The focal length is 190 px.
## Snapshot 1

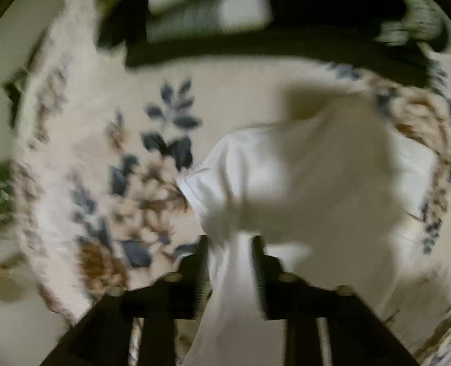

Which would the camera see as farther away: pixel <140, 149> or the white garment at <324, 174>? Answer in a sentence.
That's pixel <140, 149>.

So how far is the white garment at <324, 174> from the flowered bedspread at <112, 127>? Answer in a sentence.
The distance is about 20.1 cm.

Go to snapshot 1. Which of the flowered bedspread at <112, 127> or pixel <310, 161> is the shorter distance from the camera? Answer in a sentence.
Pretty sure it's pixel <310, 161>.

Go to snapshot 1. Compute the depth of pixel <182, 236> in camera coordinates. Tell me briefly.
Depth: 15.6 cm.

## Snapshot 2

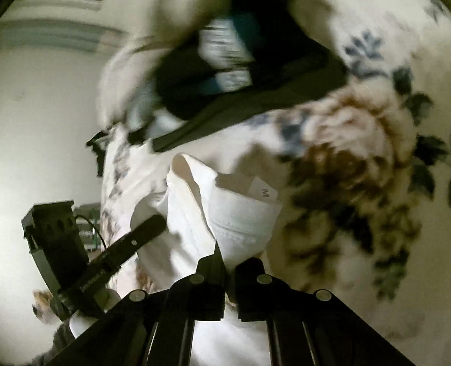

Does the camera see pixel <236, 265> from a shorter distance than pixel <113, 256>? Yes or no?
yes

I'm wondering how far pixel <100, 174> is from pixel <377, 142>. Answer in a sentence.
They're about 201.7 cm apart.

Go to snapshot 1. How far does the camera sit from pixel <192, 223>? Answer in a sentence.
It's about 15.3 cm away.

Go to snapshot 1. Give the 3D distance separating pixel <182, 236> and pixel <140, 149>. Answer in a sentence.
It comes to 8.7 cm.

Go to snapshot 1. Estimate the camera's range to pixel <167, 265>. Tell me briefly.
16.4 cm, roughly.

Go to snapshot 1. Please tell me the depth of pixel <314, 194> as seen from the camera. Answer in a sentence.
Its depth is about 12.0 cm.

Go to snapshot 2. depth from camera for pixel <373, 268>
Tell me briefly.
Roughly 9.6 cm from the viewpoint.

